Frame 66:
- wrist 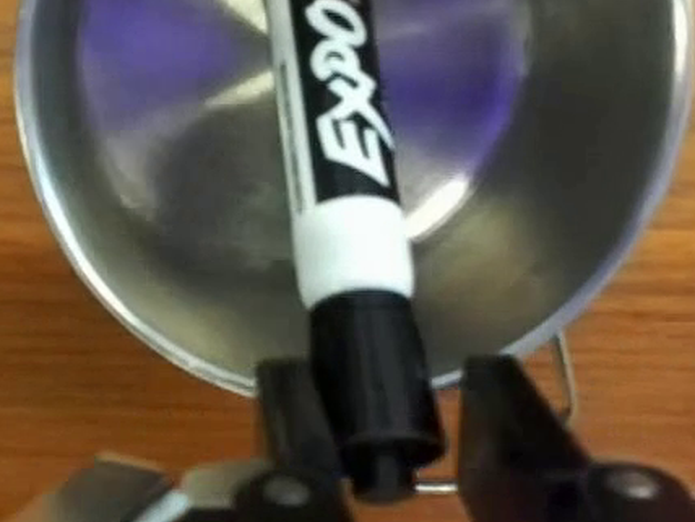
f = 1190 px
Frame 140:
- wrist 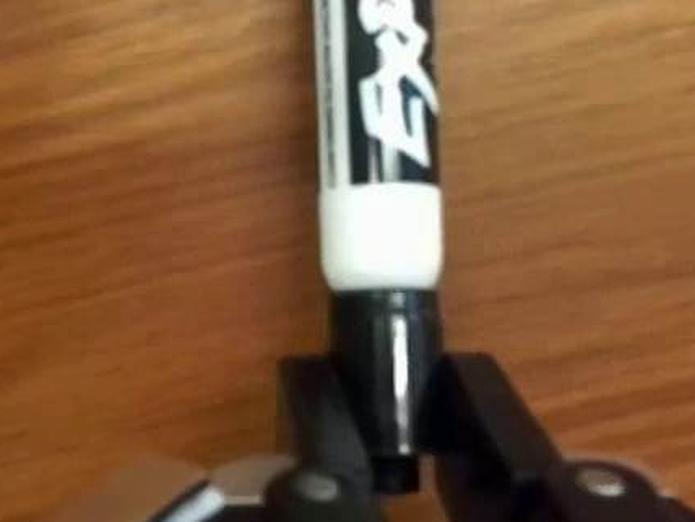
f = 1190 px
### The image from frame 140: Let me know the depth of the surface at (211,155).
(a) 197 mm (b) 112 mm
a

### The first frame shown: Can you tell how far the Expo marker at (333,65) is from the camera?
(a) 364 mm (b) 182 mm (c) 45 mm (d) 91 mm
b

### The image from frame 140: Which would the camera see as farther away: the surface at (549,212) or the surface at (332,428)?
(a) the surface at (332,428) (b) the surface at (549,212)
b

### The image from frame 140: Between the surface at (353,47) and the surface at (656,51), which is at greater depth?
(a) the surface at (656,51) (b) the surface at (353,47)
a

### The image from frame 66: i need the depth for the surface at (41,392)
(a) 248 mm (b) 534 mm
a

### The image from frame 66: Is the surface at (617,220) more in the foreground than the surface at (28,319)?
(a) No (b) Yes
b

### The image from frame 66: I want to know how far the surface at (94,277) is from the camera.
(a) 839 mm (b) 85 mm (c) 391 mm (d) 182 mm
d

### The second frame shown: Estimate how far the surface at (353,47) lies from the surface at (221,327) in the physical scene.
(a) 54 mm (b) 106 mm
a

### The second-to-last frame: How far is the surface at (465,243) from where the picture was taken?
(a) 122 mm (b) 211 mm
b

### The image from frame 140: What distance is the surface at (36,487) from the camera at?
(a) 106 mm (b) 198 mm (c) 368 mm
b

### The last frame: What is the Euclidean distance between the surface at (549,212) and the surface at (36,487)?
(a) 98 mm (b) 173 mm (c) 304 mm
a

